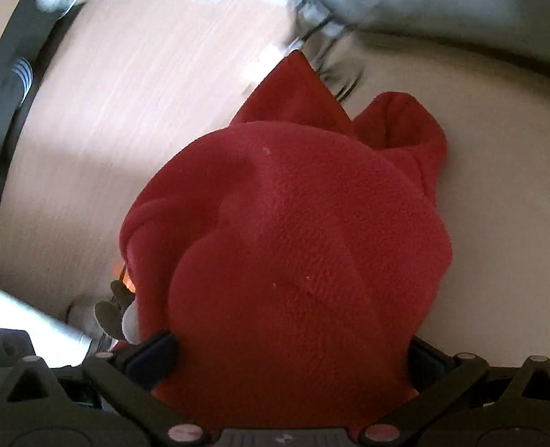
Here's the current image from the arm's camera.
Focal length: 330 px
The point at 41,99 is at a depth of 33.6 cm.
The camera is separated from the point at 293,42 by 36.9 cm.
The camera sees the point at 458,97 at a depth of 19.7 cm.
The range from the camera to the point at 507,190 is 14.6 cm.
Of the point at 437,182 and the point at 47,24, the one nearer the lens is the point at 437,182.
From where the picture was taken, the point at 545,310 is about 10.7 cm away.
